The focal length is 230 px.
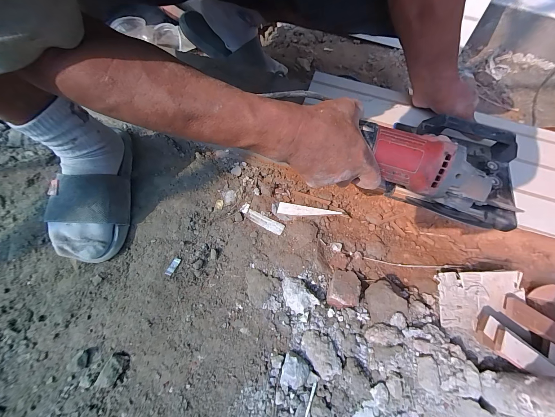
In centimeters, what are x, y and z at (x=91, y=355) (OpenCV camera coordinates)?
(-25.4, 20.1, 32.0)

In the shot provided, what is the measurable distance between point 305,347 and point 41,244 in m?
0.45

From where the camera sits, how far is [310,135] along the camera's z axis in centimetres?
22.4

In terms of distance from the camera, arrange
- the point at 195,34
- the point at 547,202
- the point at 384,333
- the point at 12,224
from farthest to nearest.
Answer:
the point at 195,34 > the point at 12,224 > the point at 547,202 > the point at 384,333

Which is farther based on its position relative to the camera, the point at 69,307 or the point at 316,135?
the point at 69,307

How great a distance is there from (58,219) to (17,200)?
12.9 cm

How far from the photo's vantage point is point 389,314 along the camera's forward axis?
1.073 feet

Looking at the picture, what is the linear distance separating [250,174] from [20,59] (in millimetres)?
326

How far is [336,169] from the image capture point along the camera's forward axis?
0.25 meters

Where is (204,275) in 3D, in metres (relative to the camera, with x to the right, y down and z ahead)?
(-0.118, 0.108, 0.380)

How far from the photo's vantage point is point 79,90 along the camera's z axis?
18.1 centimetres

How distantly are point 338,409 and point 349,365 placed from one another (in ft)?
0.18

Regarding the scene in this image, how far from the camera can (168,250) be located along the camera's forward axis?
39.0 cm

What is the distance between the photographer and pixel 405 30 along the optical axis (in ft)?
1.01

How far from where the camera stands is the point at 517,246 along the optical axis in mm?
417

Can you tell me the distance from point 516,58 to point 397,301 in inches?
36.14

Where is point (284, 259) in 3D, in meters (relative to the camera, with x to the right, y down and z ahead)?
(0.012, 0.084, 0.385)

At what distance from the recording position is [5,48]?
151 millimetres

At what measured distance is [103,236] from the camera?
0.37 meters

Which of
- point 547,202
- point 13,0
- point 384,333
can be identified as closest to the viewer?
point 13,0

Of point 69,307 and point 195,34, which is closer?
point 69,307

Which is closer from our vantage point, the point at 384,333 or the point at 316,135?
the point at 316,135

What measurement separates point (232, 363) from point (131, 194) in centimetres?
32.6
